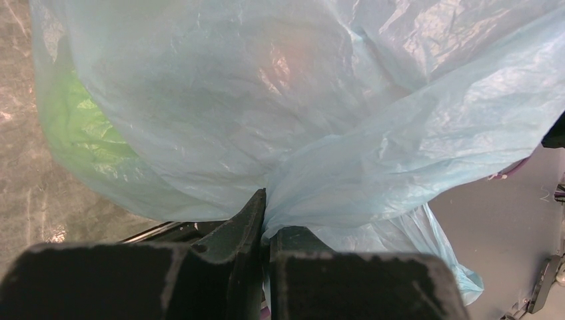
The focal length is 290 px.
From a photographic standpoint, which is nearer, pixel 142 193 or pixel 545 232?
pixel 142 193

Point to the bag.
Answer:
(320,100)

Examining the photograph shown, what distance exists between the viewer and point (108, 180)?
0.22 meters

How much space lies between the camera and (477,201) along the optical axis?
497 mm

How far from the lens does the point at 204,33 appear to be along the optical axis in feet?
0.70

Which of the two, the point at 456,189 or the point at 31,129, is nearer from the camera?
the point at 31,129

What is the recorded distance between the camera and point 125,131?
0.20m

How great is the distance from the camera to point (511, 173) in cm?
53.2

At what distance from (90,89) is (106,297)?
0.21m

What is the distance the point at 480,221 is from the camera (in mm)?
515

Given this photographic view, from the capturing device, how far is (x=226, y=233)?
8.8cm

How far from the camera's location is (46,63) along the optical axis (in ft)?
0.64

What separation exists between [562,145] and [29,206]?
0.61m

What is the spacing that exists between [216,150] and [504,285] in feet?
2.33

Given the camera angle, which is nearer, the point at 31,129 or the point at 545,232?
the point at 31,129

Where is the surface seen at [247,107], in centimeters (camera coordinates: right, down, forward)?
(-2.8, -4.5, 23.8)

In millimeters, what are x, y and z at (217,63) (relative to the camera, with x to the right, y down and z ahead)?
(-50, -77, 224)

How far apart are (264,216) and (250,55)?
0.16 meters
